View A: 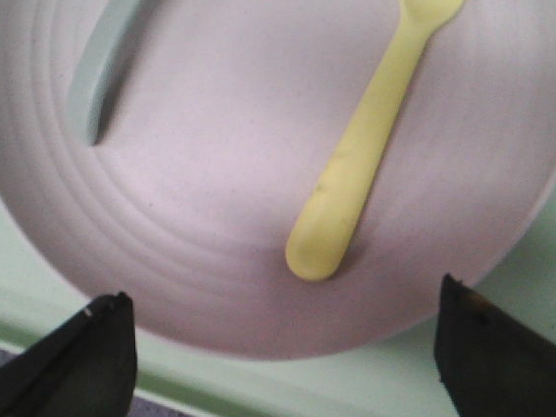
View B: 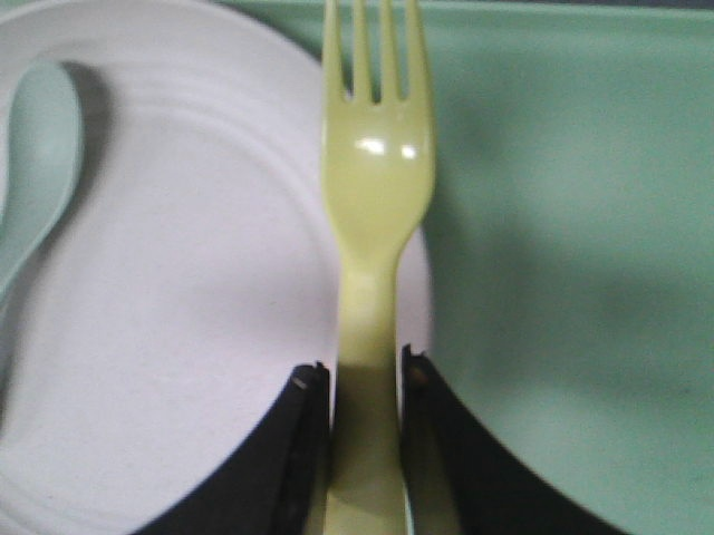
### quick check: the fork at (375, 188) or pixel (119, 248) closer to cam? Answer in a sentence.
The nearer one is the fork at (375, 188).

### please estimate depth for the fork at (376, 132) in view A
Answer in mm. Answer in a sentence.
It's about 186 mm away.

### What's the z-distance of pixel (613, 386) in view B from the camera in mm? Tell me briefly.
Looks like 210 mm.

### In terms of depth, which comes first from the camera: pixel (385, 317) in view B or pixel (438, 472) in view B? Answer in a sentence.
The closer one is pixel (438, 472) in view B.

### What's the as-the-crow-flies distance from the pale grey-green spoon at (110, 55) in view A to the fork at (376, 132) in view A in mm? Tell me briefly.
Approximately 112 mm.

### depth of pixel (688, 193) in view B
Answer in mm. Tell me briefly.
209 mm or so.

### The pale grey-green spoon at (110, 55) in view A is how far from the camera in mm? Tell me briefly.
Roughly 196 mm.

